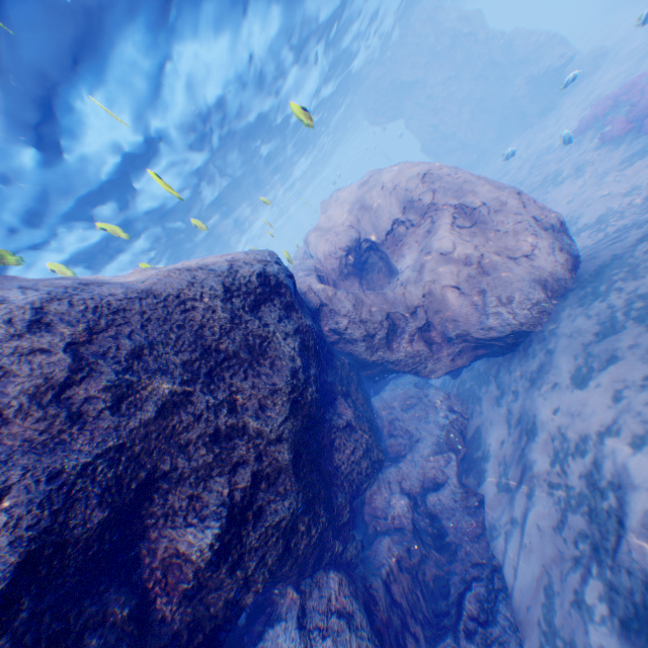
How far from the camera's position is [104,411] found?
336 centimetres

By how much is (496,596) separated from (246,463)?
4538 mm

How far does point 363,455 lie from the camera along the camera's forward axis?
6.11 metres

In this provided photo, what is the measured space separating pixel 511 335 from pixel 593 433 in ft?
8.74

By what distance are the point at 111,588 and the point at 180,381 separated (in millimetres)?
2001

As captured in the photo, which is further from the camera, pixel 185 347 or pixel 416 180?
pixel 416 180

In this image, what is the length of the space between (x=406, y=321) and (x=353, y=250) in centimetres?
305

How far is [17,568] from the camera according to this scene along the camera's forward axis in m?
2.46

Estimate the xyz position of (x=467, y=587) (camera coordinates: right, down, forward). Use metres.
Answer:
(2.40, 4.42, 5.43)

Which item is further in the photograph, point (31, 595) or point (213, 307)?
point (213, 307)

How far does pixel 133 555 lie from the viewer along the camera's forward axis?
3.35m

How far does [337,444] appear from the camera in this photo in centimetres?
586

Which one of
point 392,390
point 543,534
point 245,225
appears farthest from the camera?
point 245,225

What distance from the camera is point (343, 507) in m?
5.34

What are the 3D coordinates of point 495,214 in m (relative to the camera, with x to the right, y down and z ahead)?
(4.04, -2.59, 7.63)

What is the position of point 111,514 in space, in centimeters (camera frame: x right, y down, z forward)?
(-202, 181, 308)

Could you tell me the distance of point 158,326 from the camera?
3977 millimetres

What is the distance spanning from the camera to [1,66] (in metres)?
6.15

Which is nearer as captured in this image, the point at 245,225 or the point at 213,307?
the point at 213,307

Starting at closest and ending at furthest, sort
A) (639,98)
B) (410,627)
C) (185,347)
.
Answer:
(185,347) → (410,627) → (639,98)

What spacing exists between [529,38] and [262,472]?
3489cm

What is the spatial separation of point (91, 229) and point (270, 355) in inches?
450

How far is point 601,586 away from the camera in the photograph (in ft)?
11.9
